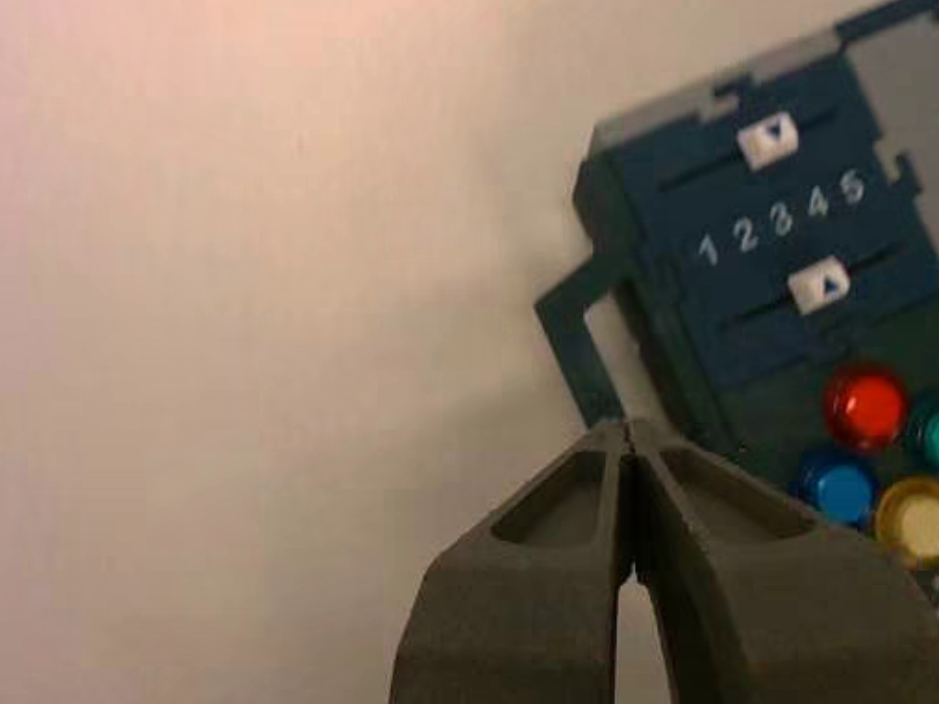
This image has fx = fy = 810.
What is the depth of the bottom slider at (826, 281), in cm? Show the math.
Actual size ≈ 2.0 cm
Endpoints: (792, 299), (845, 272)
Size in pixels = √((845 - 792)² + (299 - 272)²) = 59 px
Depth = focal length × actual size / size in pixels = 810 × 2.0 / 59 = 27.5 cm
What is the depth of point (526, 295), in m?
0.379
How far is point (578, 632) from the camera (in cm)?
7.2
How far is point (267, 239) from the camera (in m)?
0.374
